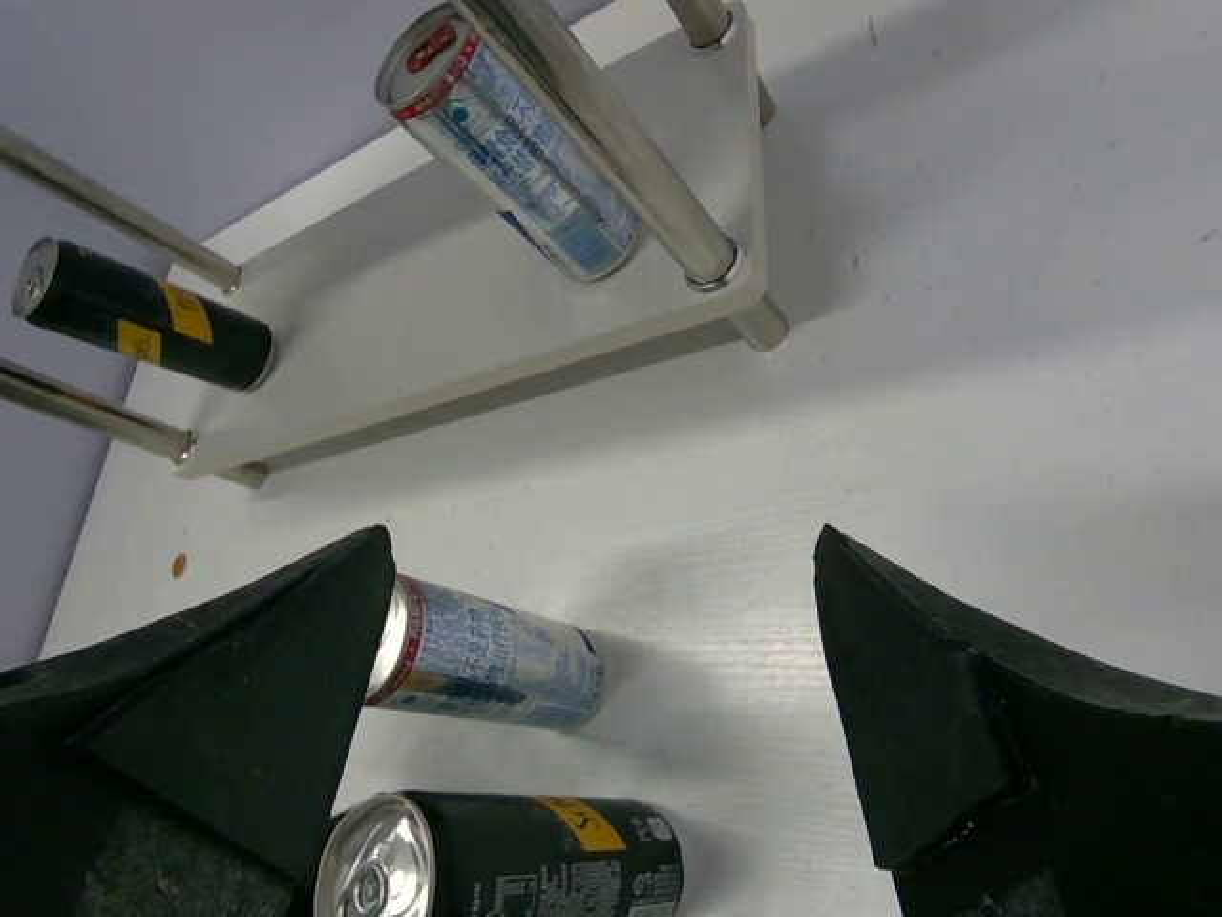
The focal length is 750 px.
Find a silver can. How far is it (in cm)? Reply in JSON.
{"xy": [487, 656], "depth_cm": 30.8}
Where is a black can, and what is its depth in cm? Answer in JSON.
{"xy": [497, 870], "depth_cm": 23.0}
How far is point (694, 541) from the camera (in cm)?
37.6
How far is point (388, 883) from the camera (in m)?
0.22
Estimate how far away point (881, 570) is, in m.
0.11
